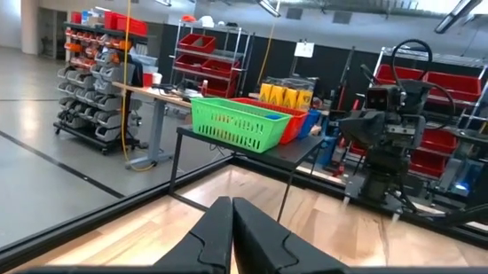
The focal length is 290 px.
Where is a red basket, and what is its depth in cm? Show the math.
Position in the image: (195, 43)
Edge pixels: (180, 39), (215, 45)
Size in the image = √((215 - 180)² + (45 - 39)²) = 36 px
True size ≈ 62.3 cm
Distance = focal length × true size / size in the image = 290 × 62.3 / 36 = 501.9 cm
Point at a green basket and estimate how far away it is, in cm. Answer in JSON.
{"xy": [231, 121], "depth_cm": 44.8}
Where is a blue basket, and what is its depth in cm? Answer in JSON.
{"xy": [313, 115], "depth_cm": 62.8}
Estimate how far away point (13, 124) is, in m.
3.278
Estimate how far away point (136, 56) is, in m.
2.593
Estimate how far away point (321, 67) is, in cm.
461.1
